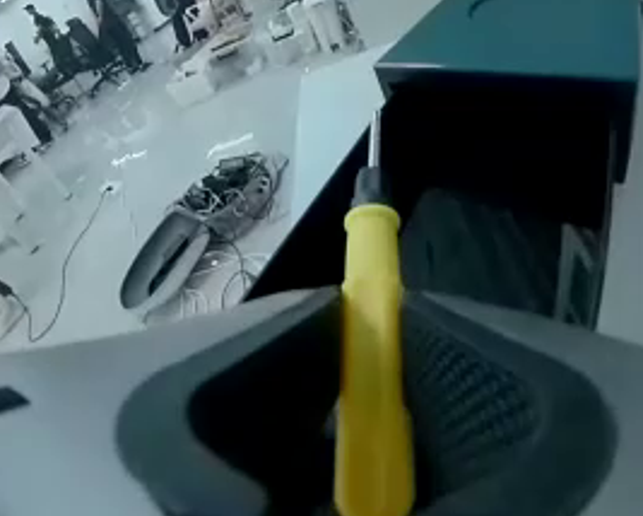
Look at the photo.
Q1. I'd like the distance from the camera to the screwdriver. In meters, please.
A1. 0.09

